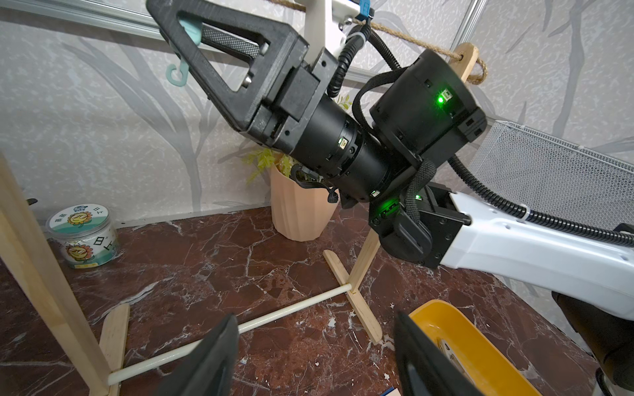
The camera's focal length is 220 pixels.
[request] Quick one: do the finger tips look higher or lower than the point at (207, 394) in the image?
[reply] Higher.
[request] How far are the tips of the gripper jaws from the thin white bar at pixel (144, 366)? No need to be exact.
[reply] About 37 centimetres.
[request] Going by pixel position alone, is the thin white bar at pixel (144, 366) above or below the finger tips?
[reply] Below.
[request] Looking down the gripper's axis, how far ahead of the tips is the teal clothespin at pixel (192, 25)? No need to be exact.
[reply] About 11 centimetres.
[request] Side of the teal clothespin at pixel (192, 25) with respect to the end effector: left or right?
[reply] Left.
